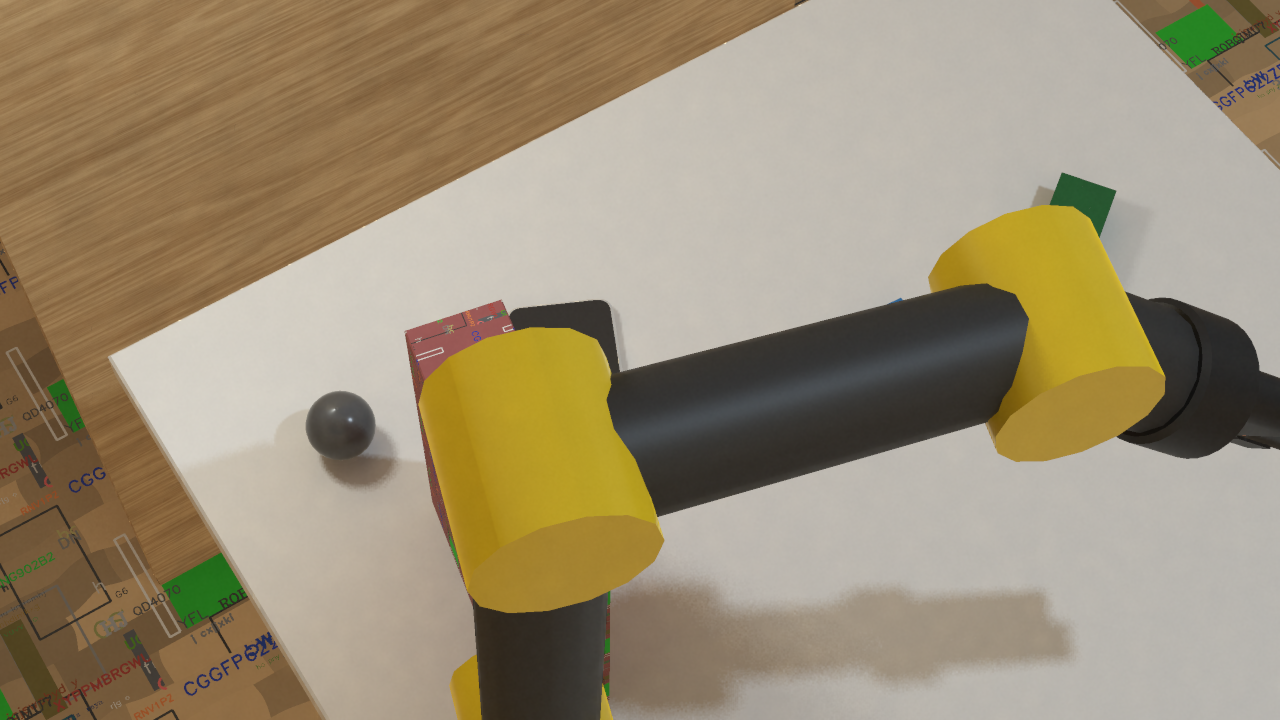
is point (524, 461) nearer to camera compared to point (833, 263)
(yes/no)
Yes
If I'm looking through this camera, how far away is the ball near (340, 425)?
1.29 m, roughly.
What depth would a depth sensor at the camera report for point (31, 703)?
Depth: 2.12 m.
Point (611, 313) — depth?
Roughly 1.38 m.
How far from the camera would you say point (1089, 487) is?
Maybe 1.33 m.
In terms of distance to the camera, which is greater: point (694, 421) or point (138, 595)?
It's point (138, 595).
